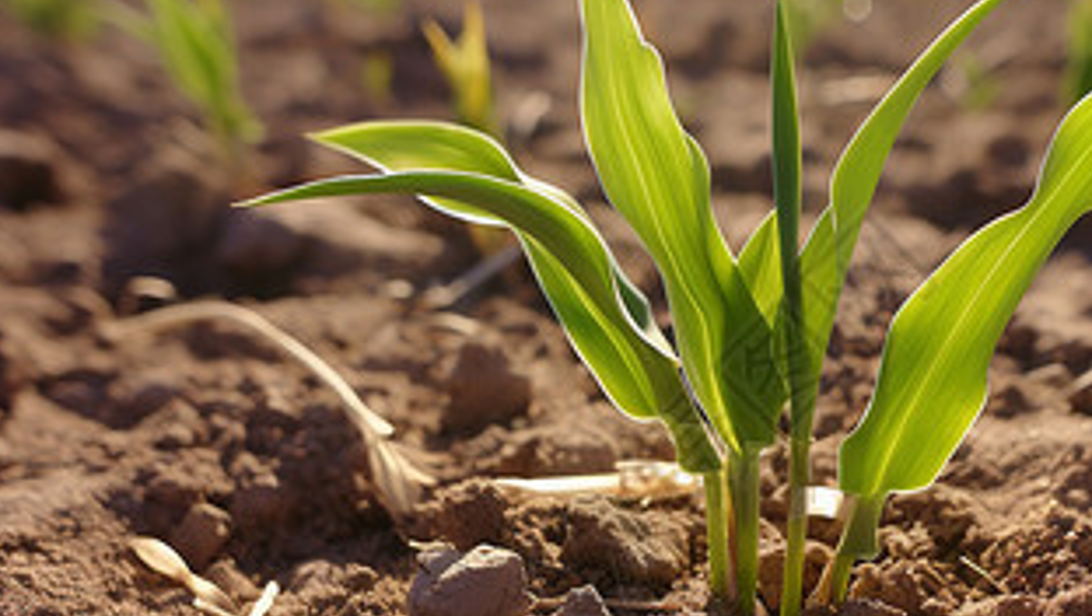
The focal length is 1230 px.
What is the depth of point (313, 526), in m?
0.29
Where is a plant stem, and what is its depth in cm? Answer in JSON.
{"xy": [796, 530], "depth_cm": 22.1}
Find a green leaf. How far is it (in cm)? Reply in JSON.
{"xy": [1009, 260], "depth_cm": 20.4}
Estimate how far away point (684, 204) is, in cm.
20.6
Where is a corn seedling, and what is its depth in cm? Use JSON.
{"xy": [771, 271], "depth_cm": 21.7}
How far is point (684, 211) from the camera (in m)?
0.21
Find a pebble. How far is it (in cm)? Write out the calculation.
Location: (467, 593)
Opposite edges: (407, 614), (526, 572)
Apparent span = √((526 - 407)² + (614 - 572)²) = 126 px
True span ≈ 2.3 cm
Distance from the camera = focal length · true span / apparent span = 1230 · 2.3 / 126 = 22.5 cm
